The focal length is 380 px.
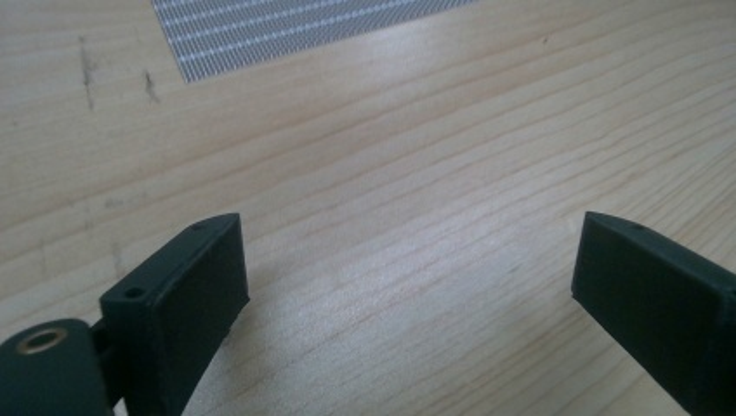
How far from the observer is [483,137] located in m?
0.142

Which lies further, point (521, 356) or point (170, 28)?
point (170, 28)

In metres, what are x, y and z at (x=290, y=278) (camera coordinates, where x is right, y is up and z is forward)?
(-0.023, -0.021, 0.113)

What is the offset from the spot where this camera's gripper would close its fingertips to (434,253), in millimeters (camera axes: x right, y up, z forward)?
(11, -7, 6)

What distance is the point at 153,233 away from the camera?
0.383 ft

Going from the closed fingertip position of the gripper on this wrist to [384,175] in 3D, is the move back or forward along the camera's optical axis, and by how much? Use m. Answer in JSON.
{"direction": "forward", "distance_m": 0.018}

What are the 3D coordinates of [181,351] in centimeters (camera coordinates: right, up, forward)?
(-3.3, -2.5, 6.5)

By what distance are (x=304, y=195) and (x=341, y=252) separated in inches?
0.94

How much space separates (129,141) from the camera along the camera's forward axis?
0.132 metres

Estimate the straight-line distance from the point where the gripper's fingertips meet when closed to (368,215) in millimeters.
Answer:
15

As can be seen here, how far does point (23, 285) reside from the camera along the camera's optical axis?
107 millimetres

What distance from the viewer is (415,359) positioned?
104 mm

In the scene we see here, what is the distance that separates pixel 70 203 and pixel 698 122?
0.234 meters

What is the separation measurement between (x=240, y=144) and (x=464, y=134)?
0.082 meters

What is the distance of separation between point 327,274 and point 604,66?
0.152 metres

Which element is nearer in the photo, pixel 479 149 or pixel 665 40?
pixel 479 149

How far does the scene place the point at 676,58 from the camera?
0.170 meters

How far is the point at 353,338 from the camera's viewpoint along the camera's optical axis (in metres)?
0.106

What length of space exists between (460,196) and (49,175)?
0.138m

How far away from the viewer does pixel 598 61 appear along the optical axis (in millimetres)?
166

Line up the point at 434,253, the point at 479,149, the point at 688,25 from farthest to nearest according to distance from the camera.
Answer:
the point at 688,25 → the point at 479,149 → the point at 434,253

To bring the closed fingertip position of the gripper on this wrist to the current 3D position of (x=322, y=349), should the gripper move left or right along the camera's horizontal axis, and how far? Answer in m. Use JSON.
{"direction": "left", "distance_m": 0.023}

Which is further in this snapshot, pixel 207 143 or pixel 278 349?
pixel 207 143

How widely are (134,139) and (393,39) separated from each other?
11.1 cm

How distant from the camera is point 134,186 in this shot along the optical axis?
124 mm

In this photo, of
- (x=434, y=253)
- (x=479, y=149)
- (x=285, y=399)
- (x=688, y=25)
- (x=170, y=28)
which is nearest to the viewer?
(x=285, y=399)

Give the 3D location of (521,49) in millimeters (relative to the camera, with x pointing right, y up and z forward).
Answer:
(68, 71, 167)
